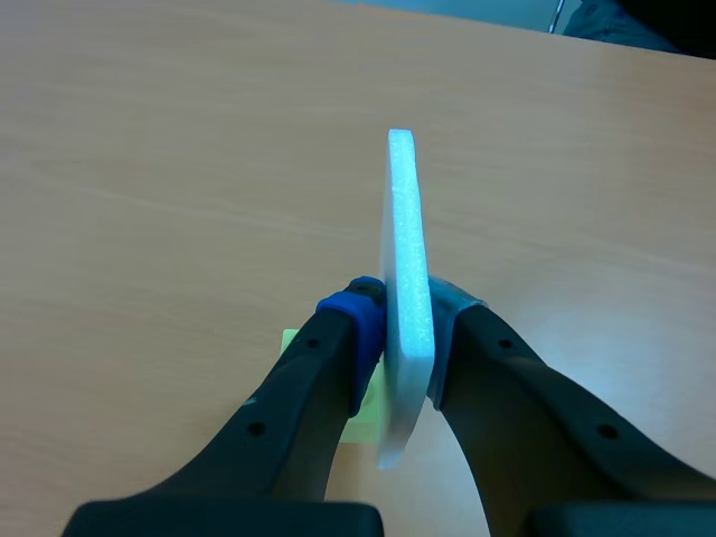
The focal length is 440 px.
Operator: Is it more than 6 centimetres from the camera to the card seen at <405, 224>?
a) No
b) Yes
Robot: b
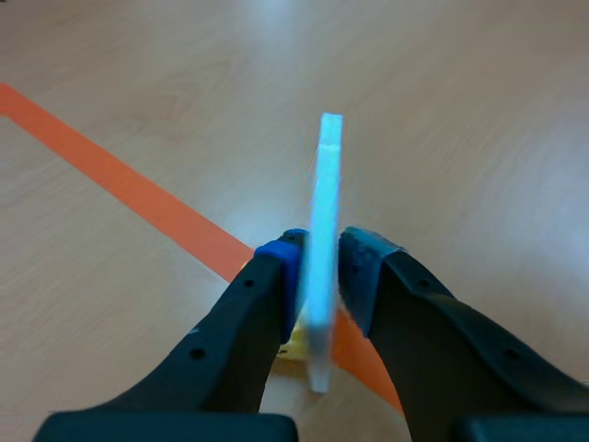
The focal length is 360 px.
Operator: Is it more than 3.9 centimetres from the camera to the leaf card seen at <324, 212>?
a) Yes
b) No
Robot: a
